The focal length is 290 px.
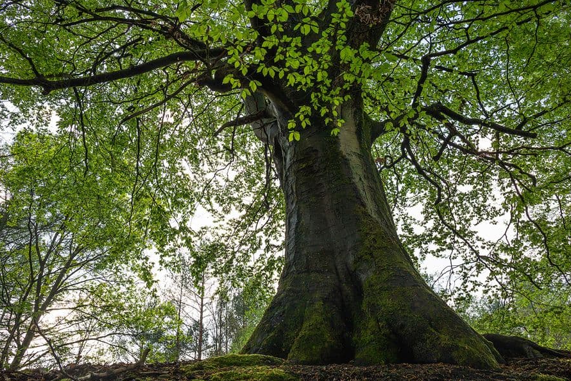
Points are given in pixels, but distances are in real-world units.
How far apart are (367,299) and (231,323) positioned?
19.1m

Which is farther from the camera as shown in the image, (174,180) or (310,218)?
(174,180)

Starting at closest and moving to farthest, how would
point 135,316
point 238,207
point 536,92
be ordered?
point 536,92
point 238,207
point 135,316

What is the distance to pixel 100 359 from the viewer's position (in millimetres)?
10080

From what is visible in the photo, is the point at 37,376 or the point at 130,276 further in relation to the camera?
the point at 130,276

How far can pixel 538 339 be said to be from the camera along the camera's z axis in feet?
22.7

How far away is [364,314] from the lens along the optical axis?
285cm

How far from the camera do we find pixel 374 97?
4877mm

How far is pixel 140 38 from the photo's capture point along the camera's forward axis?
4760 mm

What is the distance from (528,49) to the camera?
18.9 ft

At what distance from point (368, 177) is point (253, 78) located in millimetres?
2161

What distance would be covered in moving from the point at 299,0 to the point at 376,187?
101 inches

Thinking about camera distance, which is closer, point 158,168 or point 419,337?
point 419,337

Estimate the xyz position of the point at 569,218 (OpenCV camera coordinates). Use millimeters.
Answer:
(7652, 760, 7858)

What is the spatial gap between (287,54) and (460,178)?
22.0 feet

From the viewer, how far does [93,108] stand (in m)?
7.13

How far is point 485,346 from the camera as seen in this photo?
8.17 feet

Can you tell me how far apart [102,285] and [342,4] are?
14053 mm

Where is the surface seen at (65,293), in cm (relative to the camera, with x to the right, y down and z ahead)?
(-977, 456, 1296)

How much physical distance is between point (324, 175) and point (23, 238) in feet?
47.6

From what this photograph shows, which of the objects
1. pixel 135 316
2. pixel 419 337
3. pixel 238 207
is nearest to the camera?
pixel 419 337

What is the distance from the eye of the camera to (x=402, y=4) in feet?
18.6

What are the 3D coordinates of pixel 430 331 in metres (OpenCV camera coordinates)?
(1.23, 1.20, 2.47)
